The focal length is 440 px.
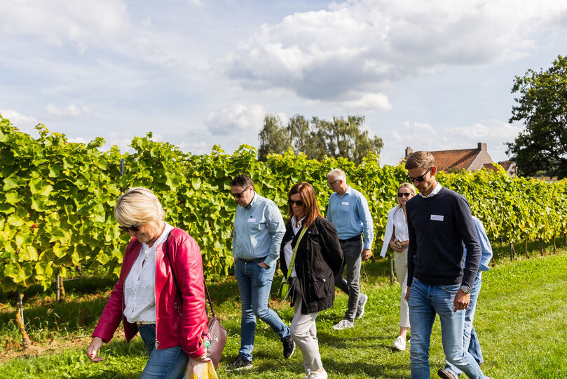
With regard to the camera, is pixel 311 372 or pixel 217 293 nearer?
pixel 311 372

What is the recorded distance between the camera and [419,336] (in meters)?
3.33

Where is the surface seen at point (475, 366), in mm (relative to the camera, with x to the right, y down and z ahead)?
(1485, 1368, 3377)

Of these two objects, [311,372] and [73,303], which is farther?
[73,303]

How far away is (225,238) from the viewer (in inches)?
286

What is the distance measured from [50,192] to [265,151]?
149 feet

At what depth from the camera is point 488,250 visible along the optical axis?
3.93 m

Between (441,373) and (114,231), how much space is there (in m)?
4.45

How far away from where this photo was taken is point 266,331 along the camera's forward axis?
232 inches

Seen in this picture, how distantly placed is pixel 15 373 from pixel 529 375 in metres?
4.96

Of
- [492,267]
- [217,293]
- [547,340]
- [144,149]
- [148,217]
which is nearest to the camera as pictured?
[148,217]

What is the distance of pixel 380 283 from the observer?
9724 millimetres

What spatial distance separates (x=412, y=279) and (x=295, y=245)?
110 centimetres

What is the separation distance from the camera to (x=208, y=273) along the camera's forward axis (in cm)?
740

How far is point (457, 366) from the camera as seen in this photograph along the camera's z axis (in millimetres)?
3334

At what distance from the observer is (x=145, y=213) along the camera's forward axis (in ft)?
8.04

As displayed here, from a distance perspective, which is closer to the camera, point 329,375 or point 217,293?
point 329,375

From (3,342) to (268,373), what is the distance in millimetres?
3526

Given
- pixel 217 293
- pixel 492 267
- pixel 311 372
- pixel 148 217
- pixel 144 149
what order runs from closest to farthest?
pixel 148 217 → pixel 311 372 → pixel 144 149 → pixel 217 293 → pixel 492 267

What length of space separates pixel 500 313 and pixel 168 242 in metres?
6.08

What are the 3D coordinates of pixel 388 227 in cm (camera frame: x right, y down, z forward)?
(136, 49, 566)

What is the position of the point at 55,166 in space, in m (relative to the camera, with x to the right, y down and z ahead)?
(-2.99, -0.30, 5.77)

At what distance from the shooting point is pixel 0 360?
516cm
